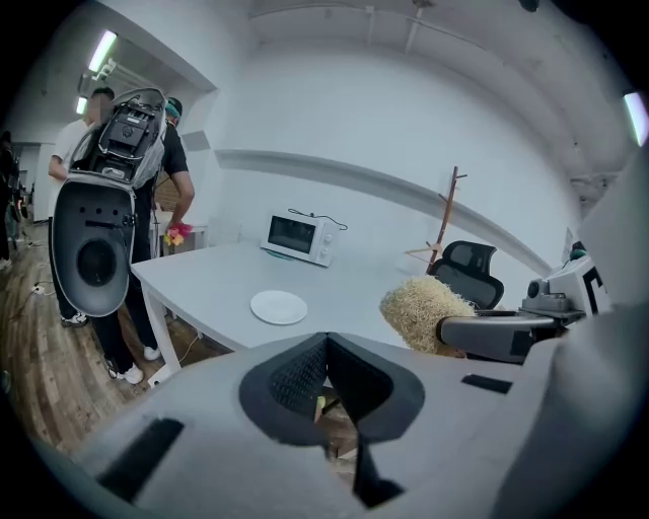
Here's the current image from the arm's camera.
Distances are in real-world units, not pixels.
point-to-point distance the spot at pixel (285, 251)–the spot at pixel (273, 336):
61 cm
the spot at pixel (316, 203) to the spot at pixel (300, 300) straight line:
100 cm
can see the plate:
YES
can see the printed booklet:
NO
